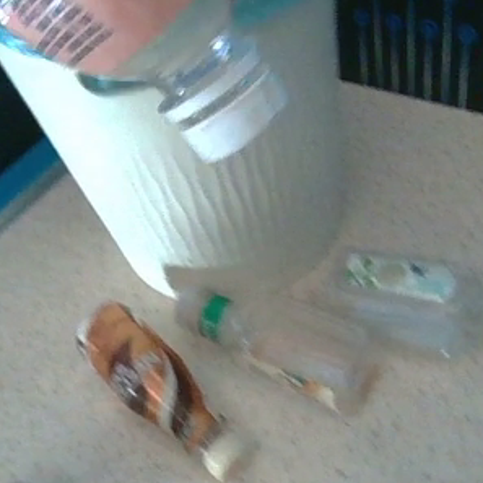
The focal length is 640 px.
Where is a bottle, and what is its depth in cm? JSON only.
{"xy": [301, 345], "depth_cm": 45.5}
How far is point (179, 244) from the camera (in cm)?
50.7
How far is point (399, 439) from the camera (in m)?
0.44
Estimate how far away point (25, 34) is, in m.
0.15
